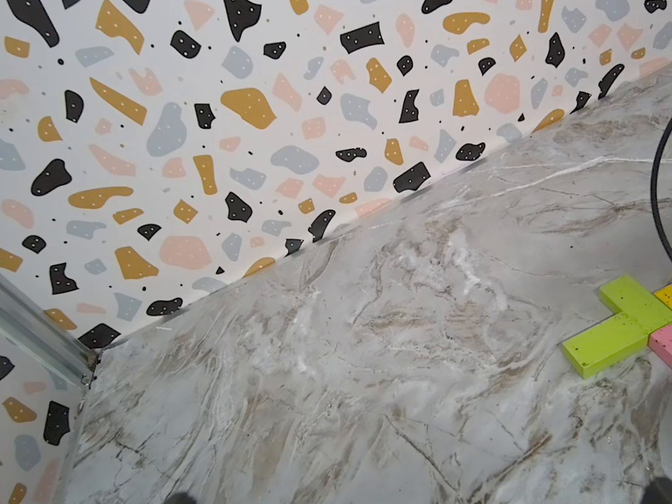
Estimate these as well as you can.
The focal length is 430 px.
Say the depth of pixel x=409, y=151. Report lengths in inches. Round it. Number only.
Answer: 23
closer to camera: pixel x=28, y=191 or pixel x=473, y=310?
Answer: pixel x=473, y=310
I'm trying to figure out how much farther back pixel x=361, y=217 is than pixel x=671, y=213. Any idea (inches)? Round it. Number only.
Answer: 10
Measure pixel x=359, y=59 to pixel x=28, y=191, straight line. Report lengths in inches. Round it. Number only.
Answer: 15
how much further back is pixel x=359, y=59 compared to pixel x=337, y=444
Report lengths in inches. Round it. Number only.
Answer: 6
